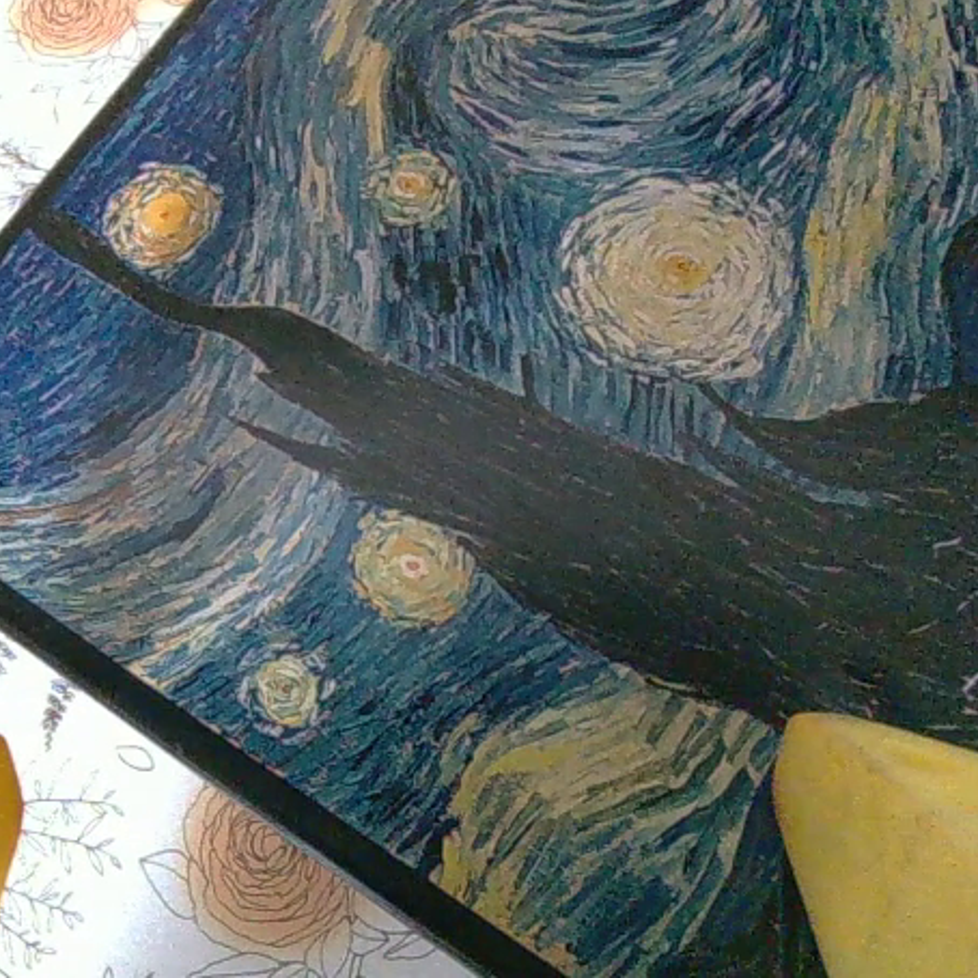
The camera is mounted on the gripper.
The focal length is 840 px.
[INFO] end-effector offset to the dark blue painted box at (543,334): right 2 cm, up 4 cm, forward 5 cm
